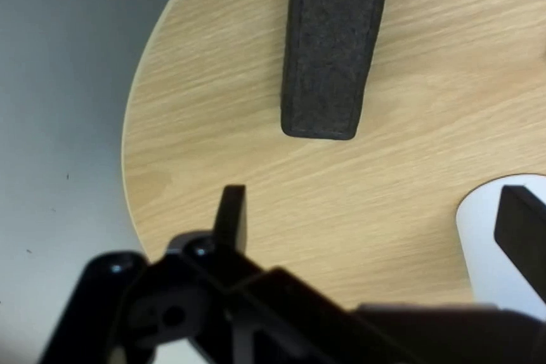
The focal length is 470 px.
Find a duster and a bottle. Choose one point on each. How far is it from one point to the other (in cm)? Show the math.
Duster: pixel (334, 41), depth ~ 26.1 cm
Bottle: pixel (482, 243), depth ~ 35.4 cm
Gap across the image ~ 18.0 cm
Depth gap = 35.4 - 26.1 = 9.3 cm
Total distance = sqrt(gap across the image**2 + depth gap**2) = sqrt(18.0**2 + 9.3**2) = 20.3 cm
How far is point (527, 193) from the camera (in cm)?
14.1
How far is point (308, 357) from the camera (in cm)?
7.8
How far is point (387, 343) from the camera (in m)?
0.076
